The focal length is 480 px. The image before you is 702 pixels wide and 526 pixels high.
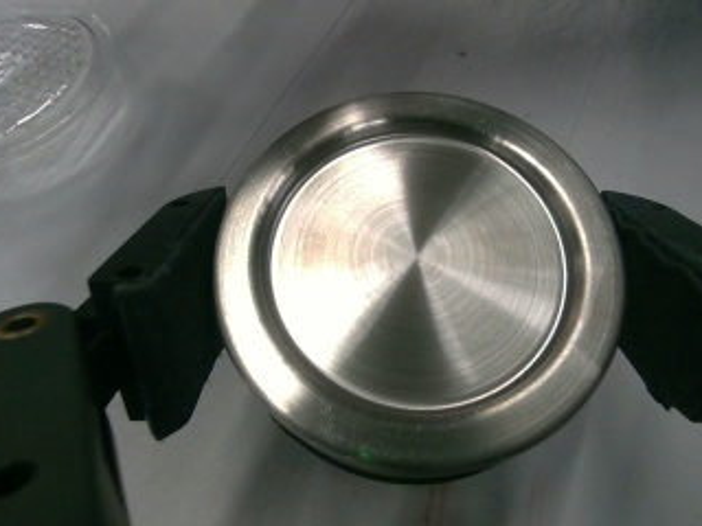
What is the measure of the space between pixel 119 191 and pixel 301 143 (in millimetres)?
85

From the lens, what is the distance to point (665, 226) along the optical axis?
0.083m

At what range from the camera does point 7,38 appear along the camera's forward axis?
180mm

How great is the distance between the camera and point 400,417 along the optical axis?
74mm

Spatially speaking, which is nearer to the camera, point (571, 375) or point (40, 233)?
point (571, 375)

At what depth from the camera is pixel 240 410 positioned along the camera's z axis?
0.395 ft

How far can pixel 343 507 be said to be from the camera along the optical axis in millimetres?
110

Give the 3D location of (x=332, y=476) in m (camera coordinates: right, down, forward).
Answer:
(-0.004, 0.051, 0.113)

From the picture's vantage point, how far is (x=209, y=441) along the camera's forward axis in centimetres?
11.8

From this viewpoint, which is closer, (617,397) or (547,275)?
(547,275)

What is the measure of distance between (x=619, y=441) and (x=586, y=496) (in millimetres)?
16

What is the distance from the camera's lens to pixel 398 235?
85 millimetres

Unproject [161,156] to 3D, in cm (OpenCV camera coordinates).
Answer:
(-5.9, -3.3, 15.4)

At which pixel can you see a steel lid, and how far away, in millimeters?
(417,283), 82 millimeters

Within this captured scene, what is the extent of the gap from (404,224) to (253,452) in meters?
0.070

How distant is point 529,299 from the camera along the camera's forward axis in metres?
0.079

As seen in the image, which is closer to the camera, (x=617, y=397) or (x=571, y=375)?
(x=571, y=375)

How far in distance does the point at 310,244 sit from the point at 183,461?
0.068m
